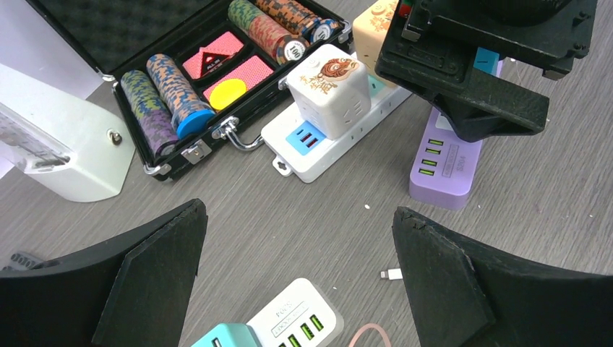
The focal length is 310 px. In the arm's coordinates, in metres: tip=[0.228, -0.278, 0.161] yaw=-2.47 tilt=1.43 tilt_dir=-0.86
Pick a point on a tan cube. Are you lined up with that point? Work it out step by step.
Tan cube: at (371, 23)
Going straight down, the gripper lands at: (351, 281)
Gap right in the image ≈ 0.051 m
Gap up in the image ≈ 0.206 m
Image right, in the arm's axes = (cos(yaw), sin(yaw)) = (cos(-2.47), sin(-2.47)) = (-0.783, -0.622)
Image up, in the arm's axes = (-sin(yaw), cos(yaw)) = (0.622, -0.783)
Move = gap right × image right + gap up × image up = 0.051 × (-0.783, -0.622) + 0.206 × (0.622, -0.783) = (0.088, -0.193) m
Target = tip + move = (0.228, -0.278) + (0.088, -0.193) = (0.316, -0.471) m
Length of the move = √(0.088² + (-0.193)²) = 0.212 m
Lined up (within 0.02 m)? 0.212 ≥ 0.02, so no
